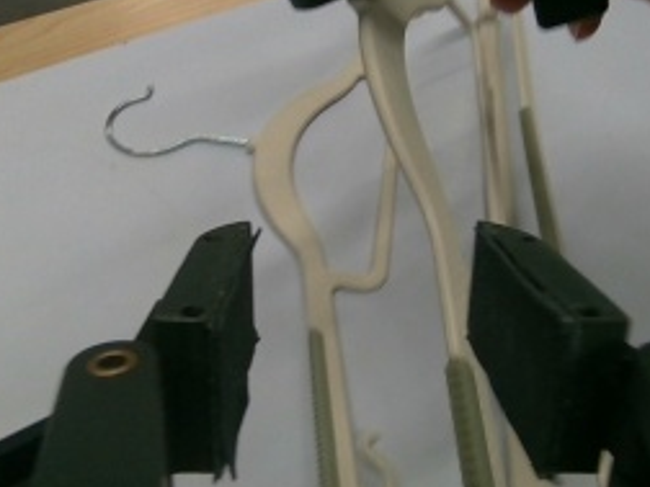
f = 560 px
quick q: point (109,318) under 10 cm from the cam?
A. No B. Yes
A.
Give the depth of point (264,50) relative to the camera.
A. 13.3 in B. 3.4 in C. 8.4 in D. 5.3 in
A.
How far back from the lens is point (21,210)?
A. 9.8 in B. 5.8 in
A.
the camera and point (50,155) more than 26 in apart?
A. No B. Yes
A.
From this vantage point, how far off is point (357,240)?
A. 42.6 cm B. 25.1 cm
B.
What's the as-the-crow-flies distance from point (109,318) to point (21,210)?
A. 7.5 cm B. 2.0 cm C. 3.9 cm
A.
